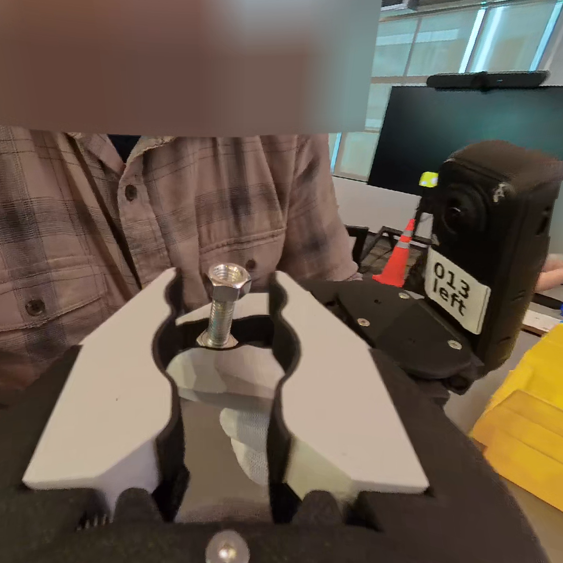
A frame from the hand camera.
The spot at pixel (390, 369) lies at roughly 9.0 cm from the camera.
The distance from the camera to the spot at pixel (40, 256) comes out to 24.7 cm.
From where the picture was taken, the spot at pixel (317, 378) is about 8.5 cm away.
For the spot at pixel (447, 163) versus the spot at pixel (253, 183), the deeper object is the spot at pixel (253, 183).
Of the spot at pixel (289, 291) and the spot at pixel (358, 391), the one with the larger depth is the spot at pixel (289, 291).
